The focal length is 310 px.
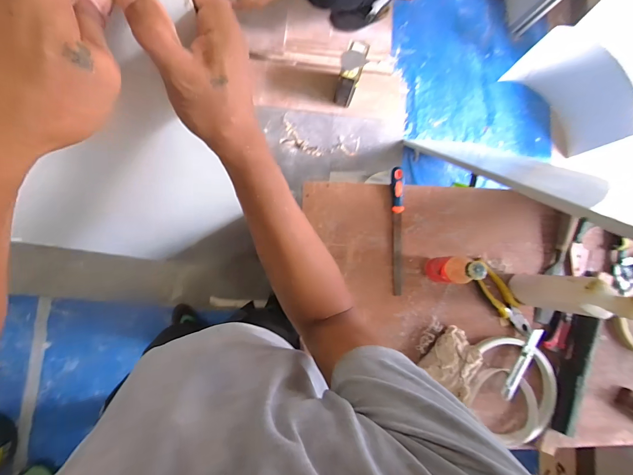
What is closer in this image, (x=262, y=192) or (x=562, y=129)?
(x=262, y=192)

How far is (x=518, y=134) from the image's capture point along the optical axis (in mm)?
1616

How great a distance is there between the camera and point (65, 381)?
1360mm

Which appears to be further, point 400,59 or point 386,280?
point 400,59

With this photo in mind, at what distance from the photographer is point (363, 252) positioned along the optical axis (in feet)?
2.38

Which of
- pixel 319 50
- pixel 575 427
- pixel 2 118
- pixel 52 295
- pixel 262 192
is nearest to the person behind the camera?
pixel 2 118

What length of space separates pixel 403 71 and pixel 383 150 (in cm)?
45.8

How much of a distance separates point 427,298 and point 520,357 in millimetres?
230

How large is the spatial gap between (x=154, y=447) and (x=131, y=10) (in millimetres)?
292

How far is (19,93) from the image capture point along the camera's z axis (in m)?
0.15

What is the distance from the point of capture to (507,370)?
2.240 feet

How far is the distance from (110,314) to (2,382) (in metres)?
0.48

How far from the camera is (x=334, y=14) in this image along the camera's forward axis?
1.60 metres

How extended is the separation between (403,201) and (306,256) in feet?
1.54

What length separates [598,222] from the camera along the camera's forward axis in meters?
0.54

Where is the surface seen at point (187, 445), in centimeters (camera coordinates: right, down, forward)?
(-9.4, 15.1, 22.7)

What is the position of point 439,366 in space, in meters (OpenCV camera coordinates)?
(0.259, 0.269, 0.652)

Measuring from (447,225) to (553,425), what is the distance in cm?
47.8

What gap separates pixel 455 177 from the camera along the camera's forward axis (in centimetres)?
154.7

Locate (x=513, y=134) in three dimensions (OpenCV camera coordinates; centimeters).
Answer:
(102.5, -53.7, 161.5)

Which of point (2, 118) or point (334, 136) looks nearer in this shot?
point (2, 118)

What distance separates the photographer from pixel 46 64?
14.9 cm

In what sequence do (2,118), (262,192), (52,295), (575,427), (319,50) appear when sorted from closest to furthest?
(2,118) < (262,192) < (575,427) < (52,295) < (319,50)
